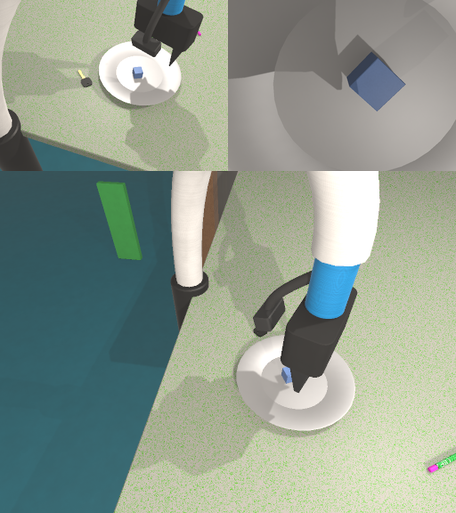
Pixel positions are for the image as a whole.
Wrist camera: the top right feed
Q: the depth at point (354, 131) in cm?
A: From the viewpoint of this photo, point (354, 131) is 16.1 cm away.
Q: how far away is the plate at (306, 103) from the camera in this shot
Measure in cm.
A: From the viewpoint of this photo, the plate at (306, 103) is 15.4 cm away.
Q: If you stretched a string from the block at (374, 81) straight to the plate at (306, 103), how long would it be in cm?
A: The estimated distance from the plate at (306, 103) to the block at (374, 81) is 4.7 cm.
Q: What's the 3D distance point (229, 9) to point (453, 46) in cm?
A: A string stretched from point (229, 9) to point (453, 46) would measure 12.6 cm.
Q: distance from camera to point (401, 102) in cm?
A: The camera depth at point (401, 102) is 15.7 cm.
Q: How far does the camera sit from the block at (374, 81) in cm?
A: Judging by eye, the block at (374, 81) is 13.0 cm from the camera.
Q: What's the camera's distance to point (229, 9) in cm?
A: From the lens, point (229, 9) is about 12.7 cm away.
Q: How far is point (354, 131) to point (330, 48) in cm?
A: The vector from point (354, 131) to point (330, 48) has a length of 5.6 cm.
